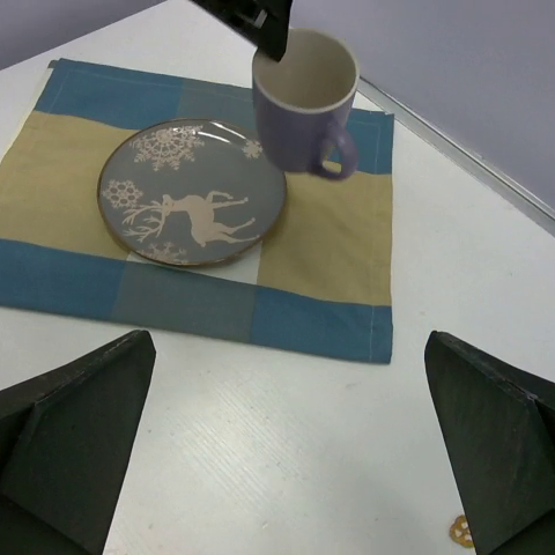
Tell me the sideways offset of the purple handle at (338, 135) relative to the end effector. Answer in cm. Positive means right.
+3.9
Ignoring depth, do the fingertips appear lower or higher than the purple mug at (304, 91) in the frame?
Lower.
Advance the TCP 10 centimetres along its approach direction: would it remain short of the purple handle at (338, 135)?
Yes.
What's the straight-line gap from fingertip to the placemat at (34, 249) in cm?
42.3
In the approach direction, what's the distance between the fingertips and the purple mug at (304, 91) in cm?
27.8
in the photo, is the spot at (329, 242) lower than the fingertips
No.
